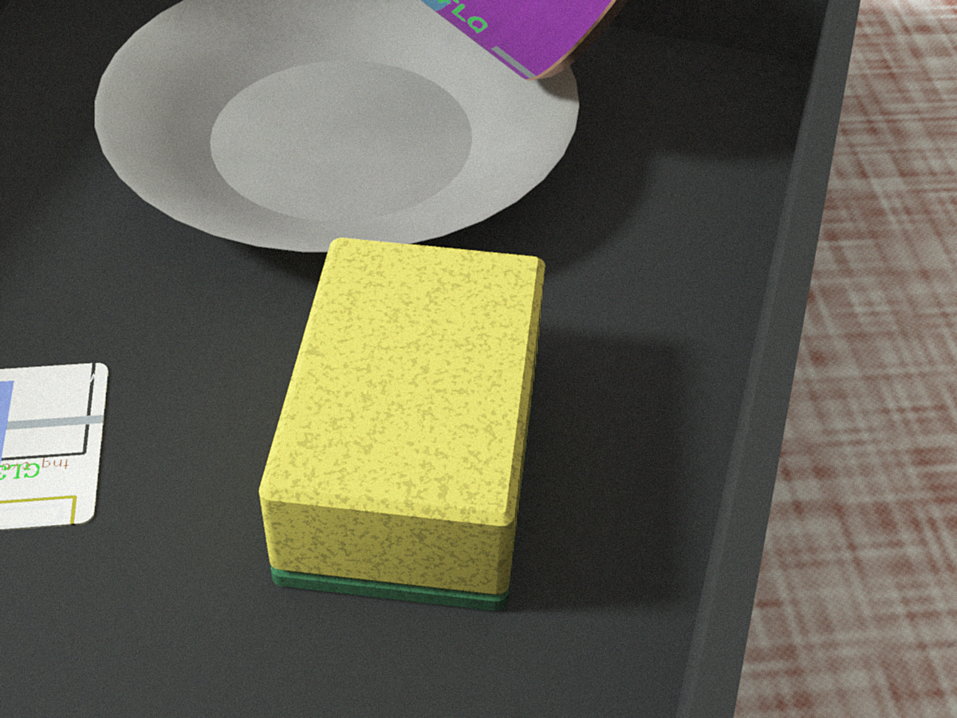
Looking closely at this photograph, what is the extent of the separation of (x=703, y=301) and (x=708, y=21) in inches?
5.29

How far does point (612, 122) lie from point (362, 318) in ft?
0.510

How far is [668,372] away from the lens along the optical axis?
37.0cm

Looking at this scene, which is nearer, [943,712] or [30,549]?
[943,712]

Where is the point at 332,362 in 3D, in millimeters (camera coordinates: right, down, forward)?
(-35, 1, 319)

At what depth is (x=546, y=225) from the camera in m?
0.411

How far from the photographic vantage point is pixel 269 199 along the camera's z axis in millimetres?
409

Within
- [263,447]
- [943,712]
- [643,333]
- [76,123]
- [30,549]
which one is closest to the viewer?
[943,712]

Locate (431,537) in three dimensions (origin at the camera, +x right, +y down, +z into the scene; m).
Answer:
(-0.010, 0.039, 0.296)

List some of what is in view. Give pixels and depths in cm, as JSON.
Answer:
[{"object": "plate", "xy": [325, 121], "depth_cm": 43.7}]

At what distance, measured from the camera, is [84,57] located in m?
0.465

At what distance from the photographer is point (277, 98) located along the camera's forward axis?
44.5cm

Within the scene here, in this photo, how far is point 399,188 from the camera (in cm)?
41.5

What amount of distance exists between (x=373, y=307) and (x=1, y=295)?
4.81 inches

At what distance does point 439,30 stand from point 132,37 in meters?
0.102

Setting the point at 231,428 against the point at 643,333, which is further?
the point at 643,333

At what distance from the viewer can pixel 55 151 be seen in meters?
0.429

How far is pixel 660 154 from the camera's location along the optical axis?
0.436 meters
